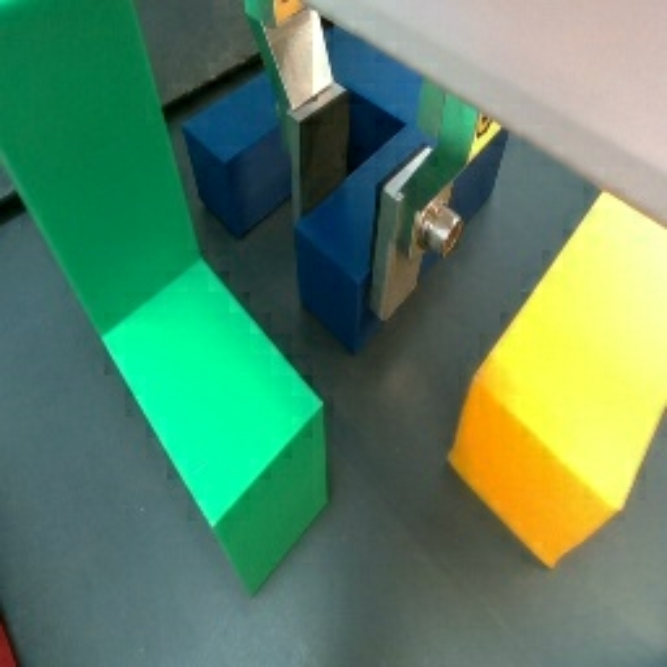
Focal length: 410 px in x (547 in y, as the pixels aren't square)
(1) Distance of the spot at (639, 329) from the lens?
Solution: roughly 10.8 centimeters
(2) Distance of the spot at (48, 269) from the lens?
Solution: roughly 17.8 centimeters
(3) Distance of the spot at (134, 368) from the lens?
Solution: roughly 9.7 centimeters
